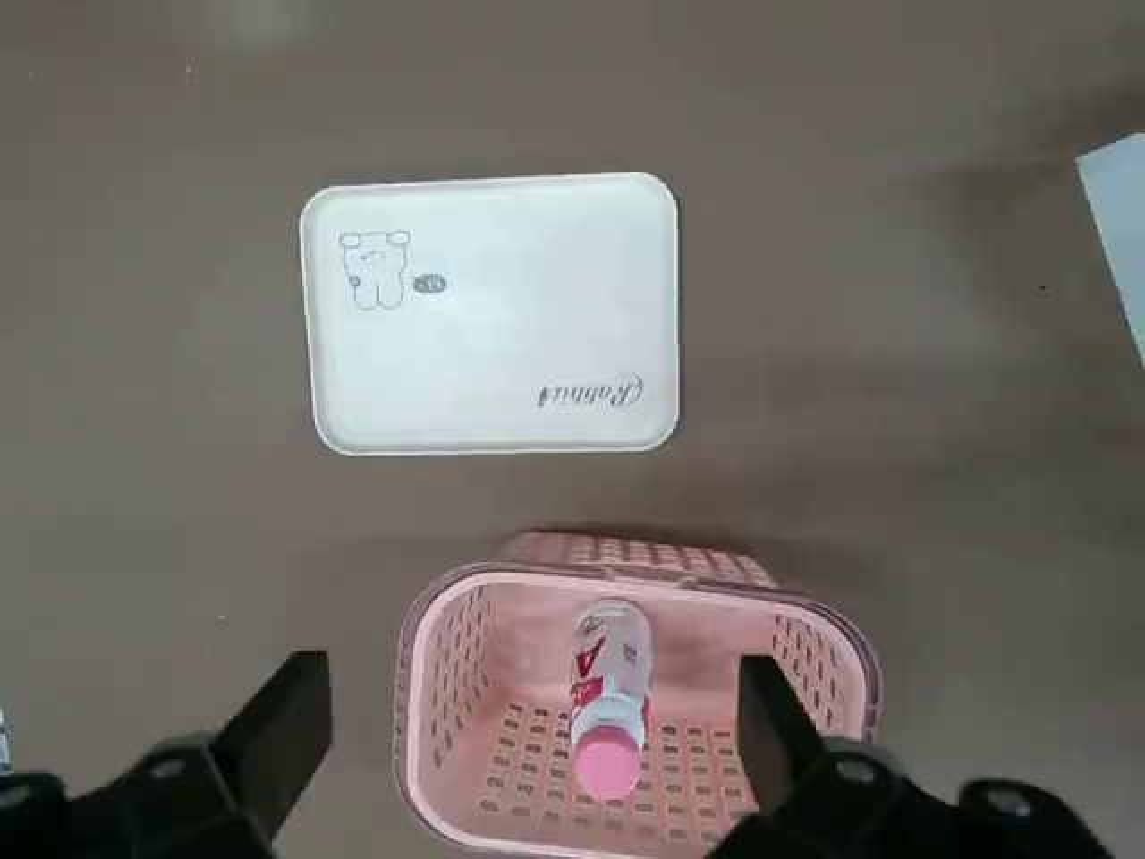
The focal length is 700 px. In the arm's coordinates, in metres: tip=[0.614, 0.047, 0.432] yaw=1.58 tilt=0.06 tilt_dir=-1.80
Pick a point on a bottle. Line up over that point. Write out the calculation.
Bottle: pixel (610, 684)
Spot straight below the gripper: (605, 442)
Gap right in the picture ≈ 0.009 m
Gap up in the picture ≈ -0.141 m
Picture right, in the arm's axes = (cos(yaw), sin(yaw)) = (cos(1.58), sin(1.58)) = (-0.009, 1.000)
Picture up, in the arm's axes = (-sin(yaw), cos(yaw)) = (-1.000, -0.009)
Move = gap right × picture right + gap up × picture up = 0.009 × (-0.009, 1.000) + (-0.141) × (-1.000, -0.009) = (0.141, 0.010) m
New position = tip + move = (0.614, 0.047) + (0.141, 0.010) = (0.755, 0.057) m
Length of the move = √(0.141² + 0.010²) = 0.141 m
Lined up to begin with (within 0.02 m)? 0.141 ≥ 0.02, so no
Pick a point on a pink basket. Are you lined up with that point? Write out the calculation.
Pink basket: pixel (483, 752)
Spot straight below the gripper: (605, 442)
Gap right in the picture ≈ -0.092 m
Gap up in the picture ≈ -0.235 m
Picture right, in the arm's axes = (cos(yaw), sin(yaw)) = (cos(1.58), sin(1.58)) = (-0.009, 1.000)
Picture up, in the arm's axes = (-sin(yaw), cos(yaw)) = (-1.000, -0.009)
Move = gap right × picture right + gap up × picture up = -0.092 × (-0.009, 1.000) + (-0.235) × (-1.000, -0.009) = (0.236, -0.090) m
New position = tip + move = (0.614, 0.047) + (0.236, -0.090) = (0.850, -0.043) m
Length of the move = √(0.236² + (-0.090)²) = 0.253 m
Lined up (within 0.02 m)? 0.253 ≥ 0.02, so no
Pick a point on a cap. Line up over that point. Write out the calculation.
Cap: pixel (605, 759)
Spot straight below the gripper: (605, 442)
Gap right in the picture ≈ 0.007 m
Gap up in the picture ≈ -0.163 m
Picture right, in the arm's axes = (cos(yaw), sin(yaw)) = (cos(1.58), sin(1.58)) = (-0.009, 1.000)
Picture up, in the arm's axes = (-sin(yaw), cos(yaw)) = (-1.000, -0.009)
Move = gap right × picture right + gap up × picture up = 0.007 × (-0.009, 1.000) + (-0.163) × (-1.000, -0.009) = (0.163, 0.008) m
New position = tip + move = (0.614, 0.047) + (0.163, 0.008) = (0.777, 0.055) m
Length of the move = √(0.163² + 0.008²) = 0.163 m
Lined up to begin with (within 0.02 m)? 0.163 ≥ 0.02, so no
